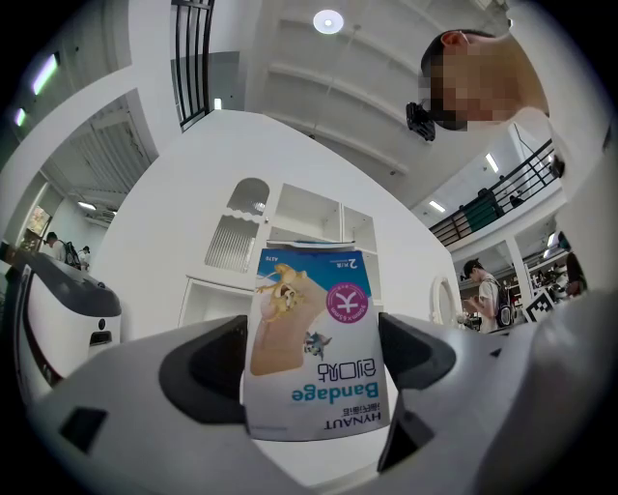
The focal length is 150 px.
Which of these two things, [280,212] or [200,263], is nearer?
[200,263]

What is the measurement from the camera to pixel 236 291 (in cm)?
52.0

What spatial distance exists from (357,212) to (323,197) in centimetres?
27.7

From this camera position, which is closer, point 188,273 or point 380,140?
point 188,273

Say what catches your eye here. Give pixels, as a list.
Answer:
- small blue-and-white bandage box [313, 338]

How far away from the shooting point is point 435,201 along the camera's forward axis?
4407mm

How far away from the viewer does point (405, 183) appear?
4601 mm

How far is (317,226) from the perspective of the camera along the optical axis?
109.0cm

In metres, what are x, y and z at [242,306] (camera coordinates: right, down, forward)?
(-0.384, 0.342, 0.725)

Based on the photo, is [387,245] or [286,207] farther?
[387,245]

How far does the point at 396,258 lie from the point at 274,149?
166.6 cm

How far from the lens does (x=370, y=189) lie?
5.295ft

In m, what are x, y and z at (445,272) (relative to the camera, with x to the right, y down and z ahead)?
(1.815, 0.369, 1.559)

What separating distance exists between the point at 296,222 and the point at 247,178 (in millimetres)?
447

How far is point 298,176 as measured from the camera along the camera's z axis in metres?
1.285

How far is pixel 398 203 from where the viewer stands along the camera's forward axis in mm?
1730

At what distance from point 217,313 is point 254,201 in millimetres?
641

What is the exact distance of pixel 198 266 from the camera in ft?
1.609
